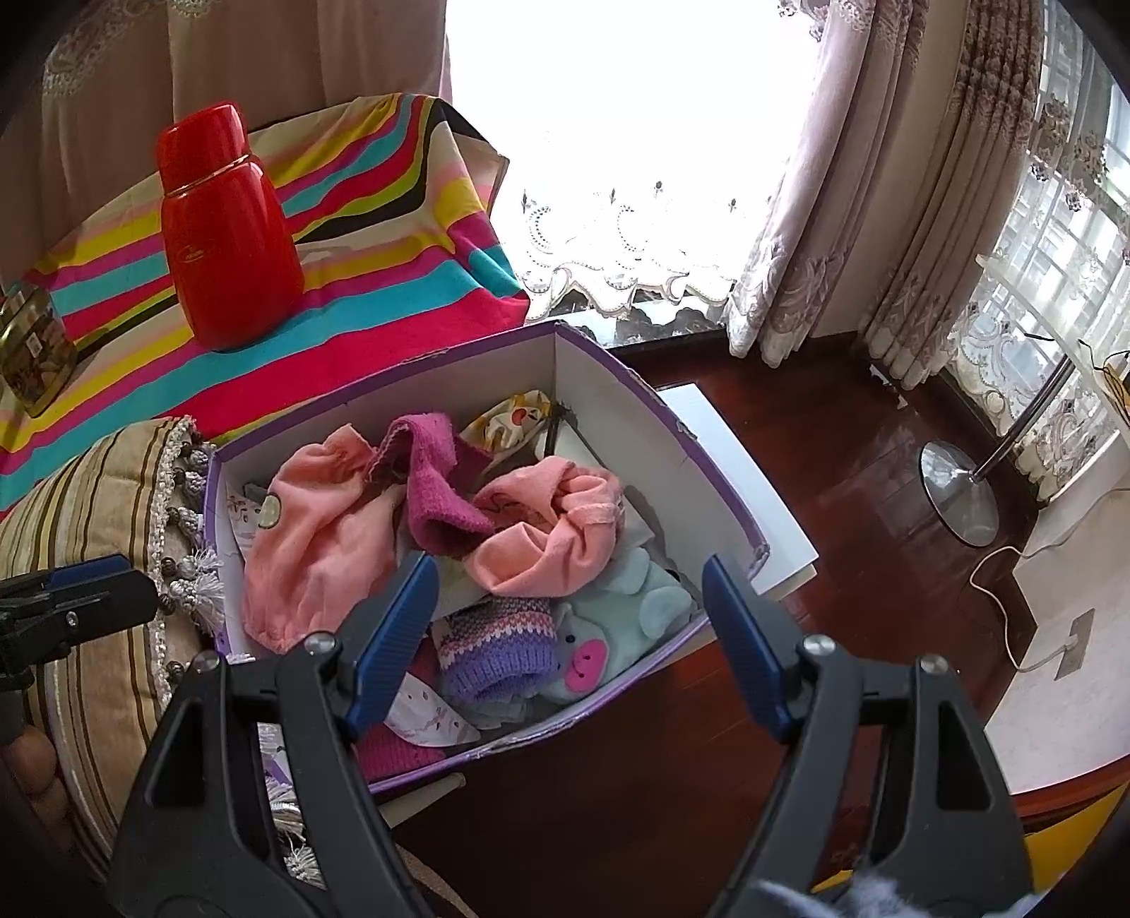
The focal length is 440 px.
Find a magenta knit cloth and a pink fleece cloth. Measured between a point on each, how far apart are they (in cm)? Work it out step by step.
Magenta knit cloth: at (421, 450), depth ≈ 22.8 cm
Pink fleece cloth: at (558, 511), depth ≈ 26.8 cm
Difference in the image plane ≈ 8.3 cm
Depth difference = 26.8 − 22.8 = 4.0 cm
Distance = √(difference in the image plane² + depth difference²) = √(8.3² + 4.0²) = 9.2 cm
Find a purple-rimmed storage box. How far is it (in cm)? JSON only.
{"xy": [637, 438], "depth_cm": 31.9}
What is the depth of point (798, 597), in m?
0.868
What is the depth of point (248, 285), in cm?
28.6
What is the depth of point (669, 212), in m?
0.966
